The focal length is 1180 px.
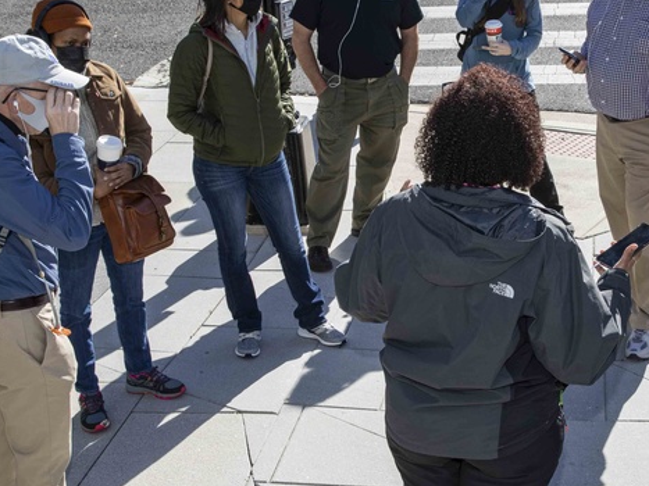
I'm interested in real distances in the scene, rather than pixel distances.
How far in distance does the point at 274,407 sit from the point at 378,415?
524mm

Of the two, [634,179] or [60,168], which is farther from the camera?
[634,179]

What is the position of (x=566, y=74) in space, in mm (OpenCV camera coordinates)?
(2336, -1638, 11217)

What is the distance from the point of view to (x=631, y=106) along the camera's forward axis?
5582mm

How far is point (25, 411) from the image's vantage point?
13.8 ft

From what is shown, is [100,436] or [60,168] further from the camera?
[100,436]

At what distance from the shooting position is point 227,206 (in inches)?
236

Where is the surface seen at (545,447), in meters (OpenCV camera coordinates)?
(0.64, 0.60, 3.40)

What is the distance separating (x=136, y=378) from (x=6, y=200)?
6.80 feet

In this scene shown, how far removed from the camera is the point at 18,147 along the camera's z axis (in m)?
4.01

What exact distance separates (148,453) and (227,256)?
1.17 meters

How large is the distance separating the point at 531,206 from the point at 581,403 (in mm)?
2491

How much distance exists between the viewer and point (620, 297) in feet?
11.3

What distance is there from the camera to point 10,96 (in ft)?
13.1

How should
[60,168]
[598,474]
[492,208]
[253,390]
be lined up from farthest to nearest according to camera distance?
[253,390], [598,474], [60,168], [492,208]

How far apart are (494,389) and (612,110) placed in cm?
280

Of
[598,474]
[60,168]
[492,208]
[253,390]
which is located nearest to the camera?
[492,208]

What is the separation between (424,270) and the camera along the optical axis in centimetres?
320

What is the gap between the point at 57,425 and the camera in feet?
14.1

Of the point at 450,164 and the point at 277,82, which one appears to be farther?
the point at 277,82

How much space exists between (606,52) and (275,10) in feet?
8.98

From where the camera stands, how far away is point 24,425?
421cm

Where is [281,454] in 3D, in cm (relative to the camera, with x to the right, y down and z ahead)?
(-18, 93, 523)
